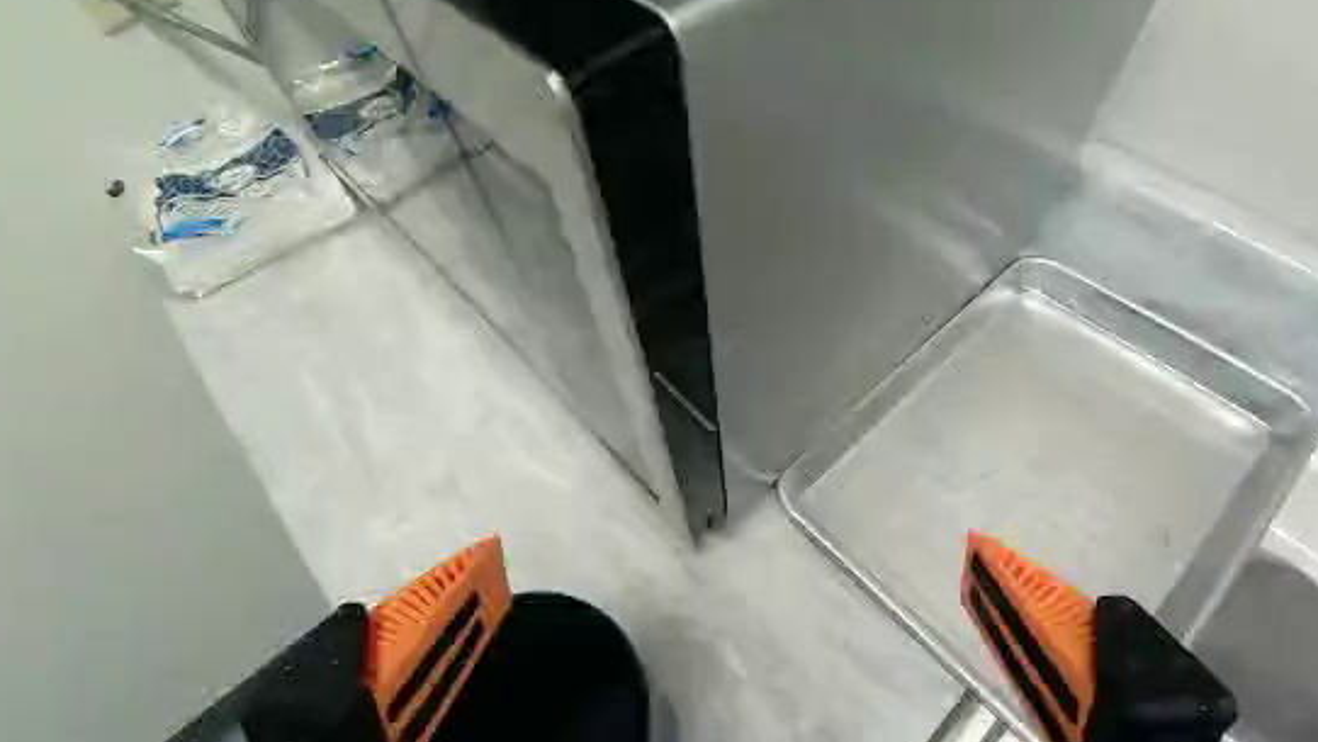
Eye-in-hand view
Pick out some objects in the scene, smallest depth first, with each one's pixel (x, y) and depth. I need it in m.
- metal baking tray: [1056, 417]; 0.430 m
- clear plastic bag: [229, 190]; 0.527 m

